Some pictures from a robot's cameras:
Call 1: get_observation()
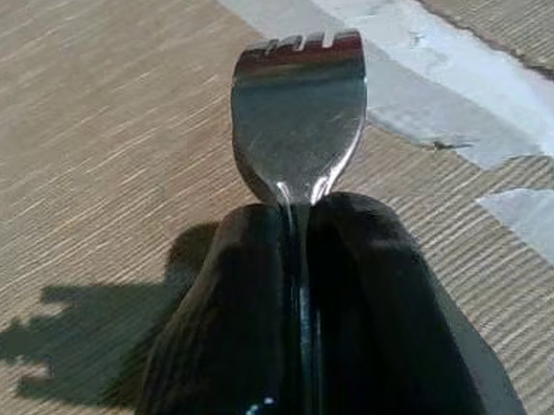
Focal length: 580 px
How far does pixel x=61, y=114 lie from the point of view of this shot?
About 159mm from the camera.
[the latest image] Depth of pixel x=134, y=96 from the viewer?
It's about 157mm away.
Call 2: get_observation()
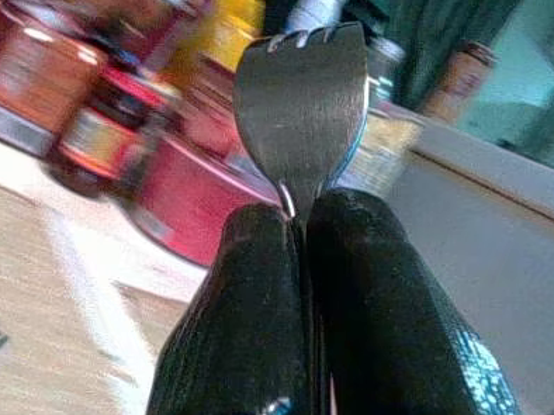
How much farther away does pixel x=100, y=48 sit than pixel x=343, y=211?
Around 399mm, I think.
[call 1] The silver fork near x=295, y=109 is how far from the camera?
That's 125mm.
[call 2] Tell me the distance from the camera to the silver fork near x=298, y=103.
About 122mm from the camera.
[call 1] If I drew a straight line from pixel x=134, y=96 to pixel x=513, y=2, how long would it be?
They're about 103mm apart.
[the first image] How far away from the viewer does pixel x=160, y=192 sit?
I'd estimate 132mm.
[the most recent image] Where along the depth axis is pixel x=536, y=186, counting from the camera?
It's about 546mm away.
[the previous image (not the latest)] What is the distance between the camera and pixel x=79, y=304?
It's roughly 120mm from the lens.
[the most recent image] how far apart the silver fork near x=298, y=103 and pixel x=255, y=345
They're about 71mm apart.
